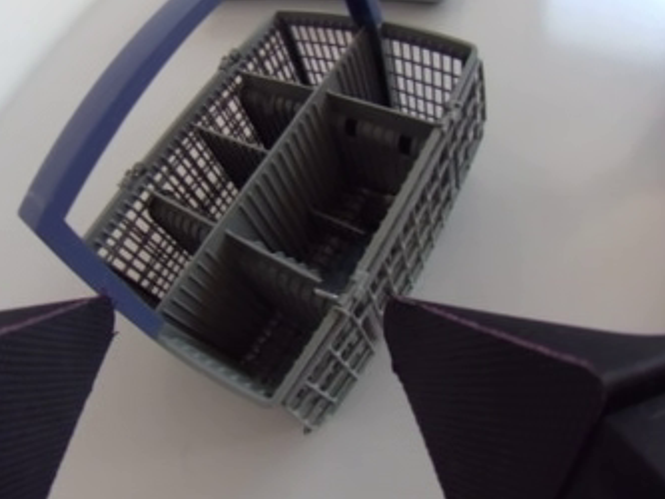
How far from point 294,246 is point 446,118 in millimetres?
123

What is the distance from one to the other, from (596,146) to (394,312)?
0.31 m

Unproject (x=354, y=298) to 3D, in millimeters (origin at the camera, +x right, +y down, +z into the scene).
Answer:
(10, 21, 192)

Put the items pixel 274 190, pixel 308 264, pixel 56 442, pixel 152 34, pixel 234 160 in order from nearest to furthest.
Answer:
1. pixel 56 442
2. pixel 152 34
3. pixel 274 190
4. pixel 234 160
5. pixel 308 264

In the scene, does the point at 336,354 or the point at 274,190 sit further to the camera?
the point at 274,190

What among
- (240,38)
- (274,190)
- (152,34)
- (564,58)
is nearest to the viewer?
(152,34)

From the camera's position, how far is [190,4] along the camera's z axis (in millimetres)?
137

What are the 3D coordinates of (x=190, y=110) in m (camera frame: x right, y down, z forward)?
(-0.085, -0.084, 0.257)

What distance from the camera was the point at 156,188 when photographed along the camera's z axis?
255 mm

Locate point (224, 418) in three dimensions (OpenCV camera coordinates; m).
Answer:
(-0.069, 0.117, 0.290)

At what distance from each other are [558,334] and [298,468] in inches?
9.53

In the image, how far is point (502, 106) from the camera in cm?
35.4

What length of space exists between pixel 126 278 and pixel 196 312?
2.78 inches

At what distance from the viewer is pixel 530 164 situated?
0.33 metres

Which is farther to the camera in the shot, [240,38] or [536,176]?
[240,38]

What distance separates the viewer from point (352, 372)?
244 millimetres

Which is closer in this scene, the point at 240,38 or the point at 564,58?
the point at 564,58

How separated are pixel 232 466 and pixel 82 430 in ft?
0.43

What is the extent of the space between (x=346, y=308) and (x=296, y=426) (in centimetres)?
13.1

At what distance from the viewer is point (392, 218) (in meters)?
0.20

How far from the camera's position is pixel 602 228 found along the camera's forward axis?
0.956 ft

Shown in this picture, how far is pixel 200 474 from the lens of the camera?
0.28 metres

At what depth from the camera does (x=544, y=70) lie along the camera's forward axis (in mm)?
361
